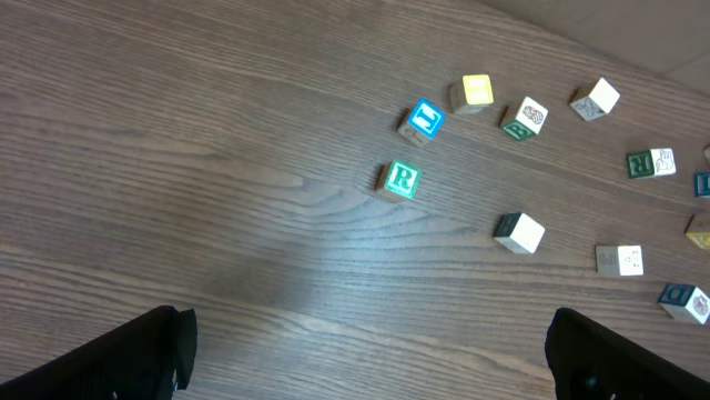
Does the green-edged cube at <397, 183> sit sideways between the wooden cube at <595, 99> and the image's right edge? no
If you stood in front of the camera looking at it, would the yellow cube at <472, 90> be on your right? no
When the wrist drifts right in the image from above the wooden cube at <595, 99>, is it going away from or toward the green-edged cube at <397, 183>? away from
